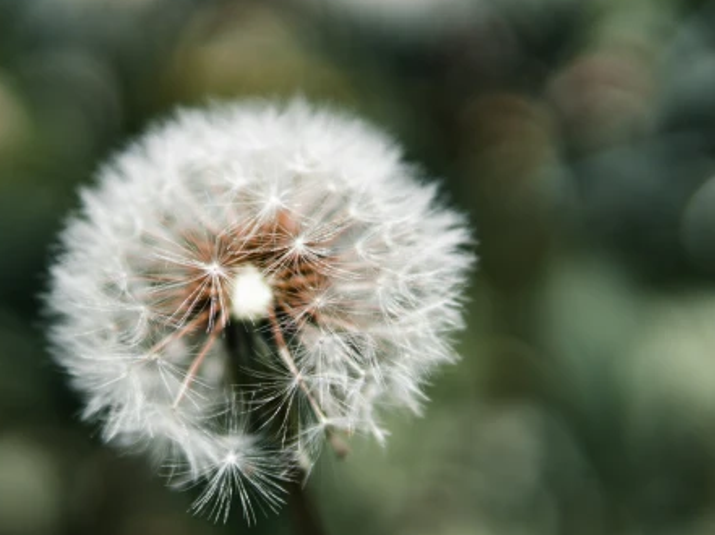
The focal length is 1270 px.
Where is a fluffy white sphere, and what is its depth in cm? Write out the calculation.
Position in the image: (256, 291)
Opposite edges: (68, 372), (448, 209)
Size in pixels = √((448 - 68)² + (372 - 209)²) = 413 px
Real size ≈ 4.2 cm
Distance from the camera = focal length × real size / size in pixels = 1270 × 4.2 / 413 = 12.9 cm
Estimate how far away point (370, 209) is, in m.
0.134
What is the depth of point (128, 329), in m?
0.131
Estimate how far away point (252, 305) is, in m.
0.122
